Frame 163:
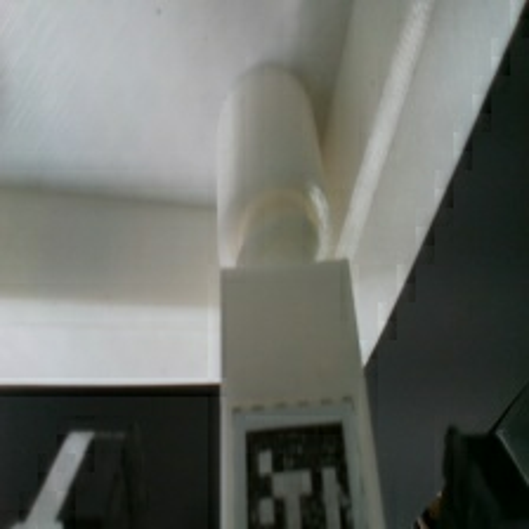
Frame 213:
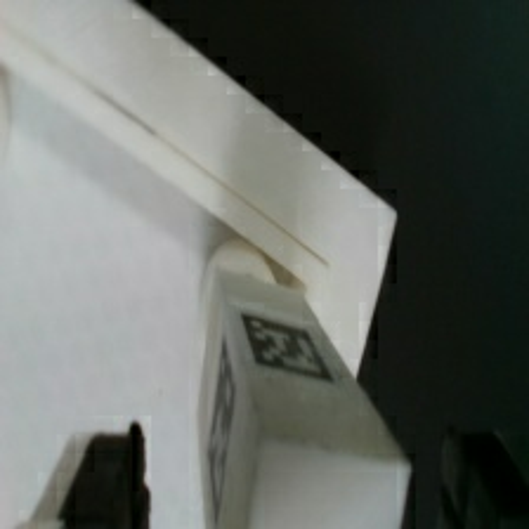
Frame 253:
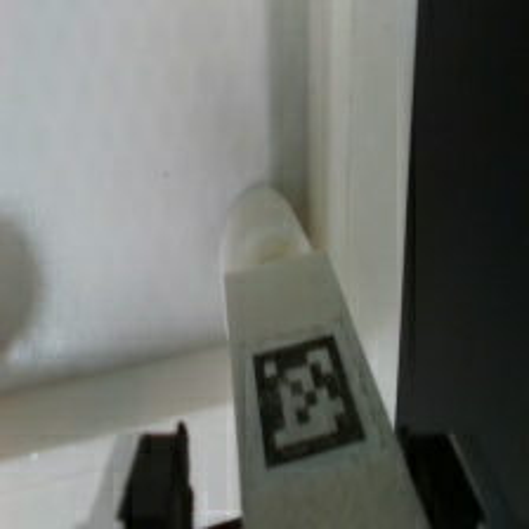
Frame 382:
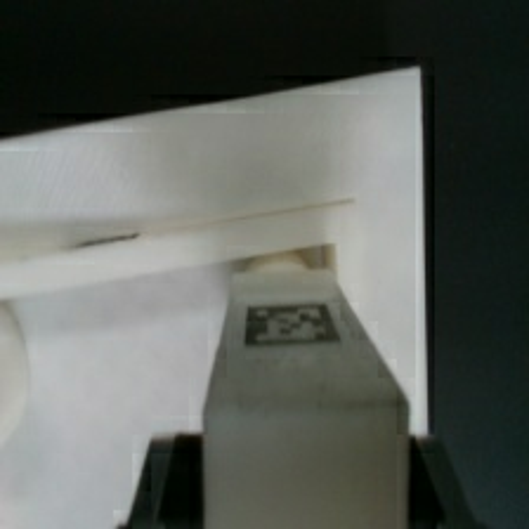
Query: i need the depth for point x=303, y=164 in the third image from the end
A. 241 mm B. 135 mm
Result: B. 135 mm
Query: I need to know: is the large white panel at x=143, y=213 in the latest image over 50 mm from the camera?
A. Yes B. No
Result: A. Yes
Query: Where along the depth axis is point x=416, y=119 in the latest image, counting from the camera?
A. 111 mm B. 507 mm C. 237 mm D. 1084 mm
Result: A. 111 mm
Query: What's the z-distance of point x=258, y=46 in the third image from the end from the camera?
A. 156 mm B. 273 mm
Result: A. 156 mm
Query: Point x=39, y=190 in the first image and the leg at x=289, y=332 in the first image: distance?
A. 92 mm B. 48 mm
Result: A. 92 mm
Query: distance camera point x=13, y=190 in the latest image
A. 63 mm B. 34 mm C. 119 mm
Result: C. 119 mm
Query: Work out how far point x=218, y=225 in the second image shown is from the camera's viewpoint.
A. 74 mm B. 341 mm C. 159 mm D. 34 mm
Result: C. 159 mm
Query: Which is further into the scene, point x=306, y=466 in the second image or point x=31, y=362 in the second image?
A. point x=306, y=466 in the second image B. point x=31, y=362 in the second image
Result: B. point x=31, y=362 in the second image
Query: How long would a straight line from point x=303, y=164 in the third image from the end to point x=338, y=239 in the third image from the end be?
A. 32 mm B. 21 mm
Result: B. 21 mm
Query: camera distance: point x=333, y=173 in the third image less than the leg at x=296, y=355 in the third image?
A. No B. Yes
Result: A. No
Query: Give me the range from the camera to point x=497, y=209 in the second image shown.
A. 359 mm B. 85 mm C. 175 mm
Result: C. 175 mm
